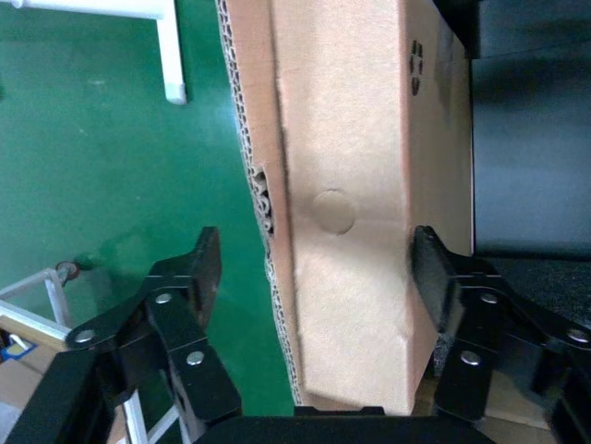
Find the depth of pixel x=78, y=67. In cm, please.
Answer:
123.0cm.
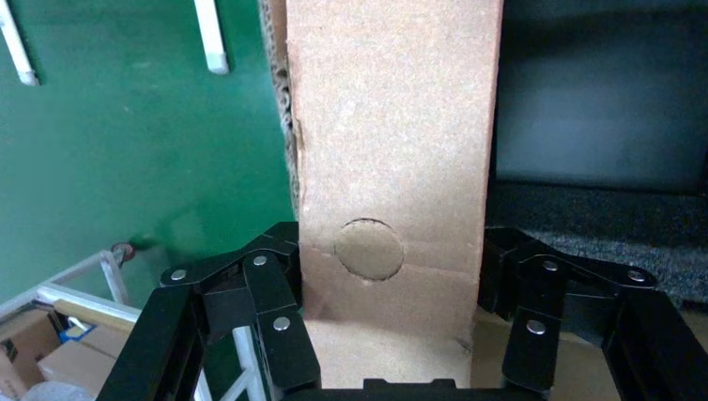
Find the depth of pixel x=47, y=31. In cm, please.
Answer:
136.0cm.
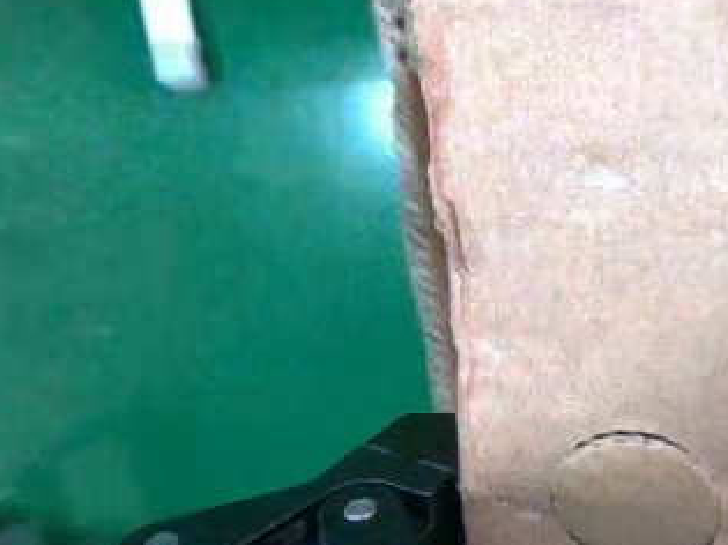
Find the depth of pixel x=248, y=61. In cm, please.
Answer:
122.5cm.
